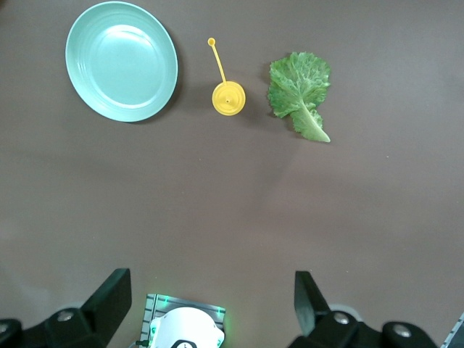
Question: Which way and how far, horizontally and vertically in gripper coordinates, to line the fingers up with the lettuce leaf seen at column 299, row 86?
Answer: right: 0.132 metres / up: 0.179 metres

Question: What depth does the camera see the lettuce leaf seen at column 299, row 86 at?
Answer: 0.505 metres

